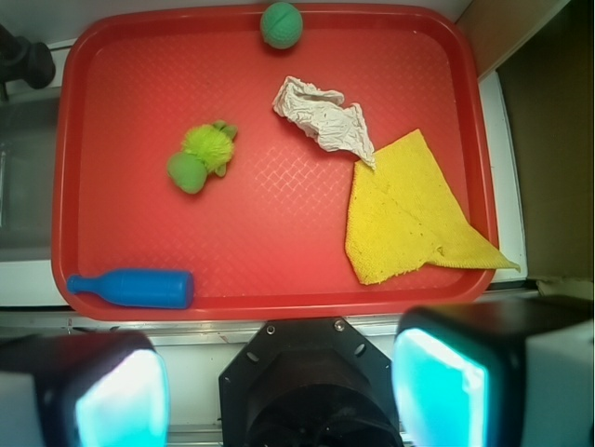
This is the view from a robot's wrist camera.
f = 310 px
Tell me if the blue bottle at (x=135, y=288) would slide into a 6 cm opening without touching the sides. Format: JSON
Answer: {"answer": true}
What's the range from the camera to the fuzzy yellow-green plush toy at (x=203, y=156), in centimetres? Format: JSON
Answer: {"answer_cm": 27.0}
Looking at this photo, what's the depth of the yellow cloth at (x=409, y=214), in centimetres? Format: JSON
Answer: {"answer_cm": 28.3}
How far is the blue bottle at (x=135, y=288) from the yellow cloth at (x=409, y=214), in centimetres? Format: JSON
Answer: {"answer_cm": 25.2}
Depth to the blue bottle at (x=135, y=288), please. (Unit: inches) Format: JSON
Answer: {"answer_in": 10.1}
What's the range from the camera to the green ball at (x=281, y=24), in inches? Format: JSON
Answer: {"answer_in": 11.2}
